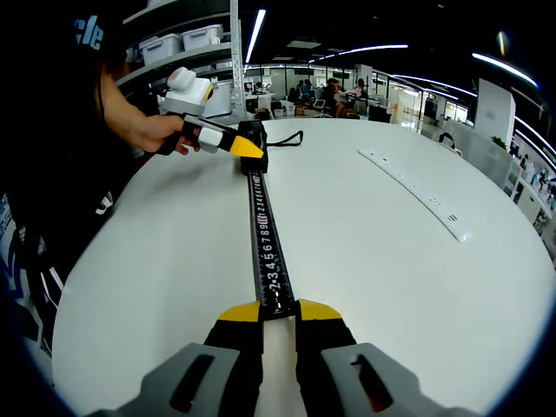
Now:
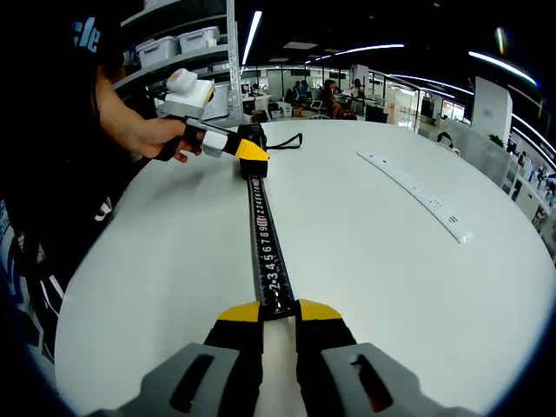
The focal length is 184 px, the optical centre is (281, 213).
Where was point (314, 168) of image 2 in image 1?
[314, 165]
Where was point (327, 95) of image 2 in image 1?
[330, 94]
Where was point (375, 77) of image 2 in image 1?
[379, 77]
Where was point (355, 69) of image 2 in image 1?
[359, 68]
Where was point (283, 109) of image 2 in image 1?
[286, 107]
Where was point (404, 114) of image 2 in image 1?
[407, 114]
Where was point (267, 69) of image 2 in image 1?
[270, 68]
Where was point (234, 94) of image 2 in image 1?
[236, 92]
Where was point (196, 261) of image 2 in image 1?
[194, 253]
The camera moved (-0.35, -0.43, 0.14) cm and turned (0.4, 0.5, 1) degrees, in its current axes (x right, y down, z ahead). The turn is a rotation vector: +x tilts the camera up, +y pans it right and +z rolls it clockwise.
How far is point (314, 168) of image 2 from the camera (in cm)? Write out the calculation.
Same point in image 1: (314, 165)
Lens distortion: small
Without the rotation = (314, 165) rotated by (-0.4, -0.5, -1) degrees = (311, 166)
Shift in x = 311 - 314 = -3 px, too small to triangulate
Estimated depth ~ 31.6 cm
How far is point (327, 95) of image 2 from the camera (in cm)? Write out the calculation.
Same point in image 1: (330, 94)
Lens distortion: too large to triangulate
Estimated depth ~ 394.2 cm
